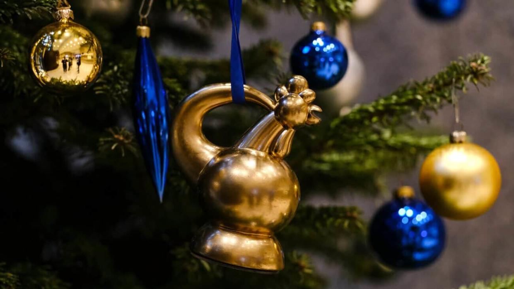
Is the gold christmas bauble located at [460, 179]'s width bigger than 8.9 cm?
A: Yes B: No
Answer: B: No
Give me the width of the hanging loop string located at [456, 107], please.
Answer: 0.5 cm
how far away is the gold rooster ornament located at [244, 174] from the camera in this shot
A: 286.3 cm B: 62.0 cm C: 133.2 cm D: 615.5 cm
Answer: B: 62.0 cm
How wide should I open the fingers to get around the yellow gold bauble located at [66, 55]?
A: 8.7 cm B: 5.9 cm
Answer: B: 5.9 cm
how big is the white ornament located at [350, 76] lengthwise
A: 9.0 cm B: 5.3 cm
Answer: A: 9.0 cm
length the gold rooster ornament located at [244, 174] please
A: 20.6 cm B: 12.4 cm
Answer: B: 12.4 cm
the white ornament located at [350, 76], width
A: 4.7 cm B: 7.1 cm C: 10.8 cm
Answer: A: 4.7 cm
